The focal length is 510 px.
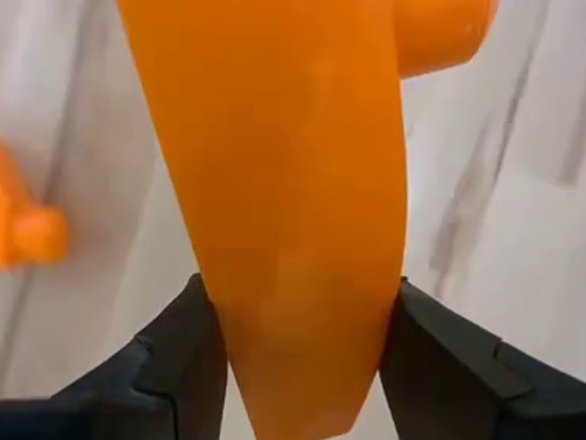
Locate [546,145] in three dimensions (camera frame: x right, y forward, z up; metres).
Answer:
(0.136, 0.280, 0.040)

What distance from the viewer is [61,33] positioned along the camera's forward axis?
24.7 centimetres

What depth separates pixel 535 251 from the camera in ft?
0.925

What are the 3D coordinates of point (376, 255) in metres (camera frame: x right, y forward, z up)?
(0.014, 0.089, -0.006)

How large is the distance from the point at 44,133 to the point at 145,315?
0.351ft

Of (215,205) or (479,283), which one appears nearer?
(215,205)

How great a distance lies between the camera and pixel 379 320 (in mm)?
96

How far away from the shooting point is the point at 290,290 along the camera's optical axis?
8.9cm

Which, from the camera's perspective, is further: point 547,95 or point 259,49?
point 547,95

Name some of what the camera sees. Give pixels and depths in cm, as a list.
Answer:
- orange block (278, 158): 7.9 cm

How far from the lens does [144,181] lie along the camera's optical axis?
10.04 inches

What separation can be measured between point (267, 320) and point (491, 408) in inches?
1.61

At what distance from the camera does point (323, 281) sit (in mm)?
89

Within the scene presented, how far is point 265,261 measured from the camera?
8.6 centimetres

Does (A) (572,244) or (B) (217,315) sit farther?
(A) (572,244)

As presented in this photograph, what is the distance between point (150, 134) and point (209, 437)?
0.201 meters

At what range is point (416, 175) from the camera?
0.894 ft

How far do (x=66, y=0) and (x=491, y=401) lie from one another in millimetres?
267
